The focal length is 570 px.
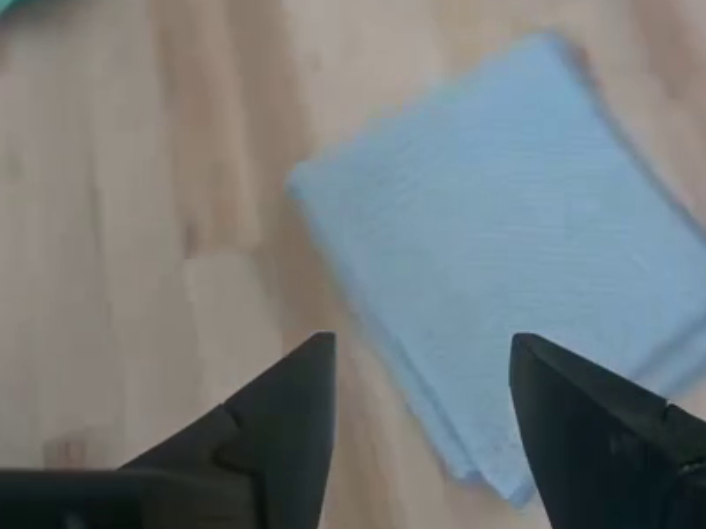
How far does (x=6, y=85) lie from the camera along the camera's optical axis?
1.153 ft

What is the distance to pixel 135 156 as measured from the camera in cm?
33.7

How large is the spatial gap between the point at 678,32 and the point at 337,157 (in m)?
0.23

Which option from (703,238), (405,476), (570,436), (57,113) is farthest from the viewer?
(57,113)

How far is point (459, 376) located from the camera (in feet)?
0.96

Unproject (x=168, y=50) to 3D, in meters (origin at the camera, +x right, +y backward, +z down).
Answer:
(-0.115, -0.355, -0.133)

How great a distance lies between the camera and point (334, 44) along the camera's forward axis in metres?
0.35

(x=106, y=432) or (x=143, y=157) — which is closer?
(x=106, y=432)

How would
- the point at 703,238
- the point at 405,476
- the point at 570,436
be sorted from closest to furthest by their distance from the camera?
the point at 570,436 → the point at 405,476 → the point at 703,238

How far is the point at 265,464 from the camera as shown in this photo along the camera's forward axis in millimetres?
61

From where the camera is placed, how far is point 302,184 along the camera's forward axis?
1.080 ft

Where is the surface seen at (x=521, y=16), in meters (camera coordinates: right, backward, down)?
(0.107, -0.354, -0.157)

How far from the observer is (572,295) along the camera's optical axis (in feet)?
0.99

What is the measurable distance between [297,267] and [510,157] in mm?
139

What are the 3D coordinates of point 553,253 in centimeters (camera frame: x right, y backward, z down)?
(11.0, -30.9, -0.6)

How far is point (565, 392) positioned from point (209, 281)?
0.853ft

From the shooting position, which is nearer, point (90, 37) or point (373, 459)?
point (373, 459)

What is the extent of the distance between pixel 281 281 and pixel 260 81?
12.6 centimetres

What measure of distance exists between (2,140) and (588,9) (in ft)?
1.21

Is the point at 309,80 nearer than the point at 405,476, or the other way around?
the point at 405,476

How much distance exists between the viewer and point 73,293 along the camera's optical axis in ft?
1.04

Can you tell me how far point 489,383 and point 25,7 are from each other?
36.6cm

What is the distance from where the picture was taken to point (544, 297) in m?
0.30
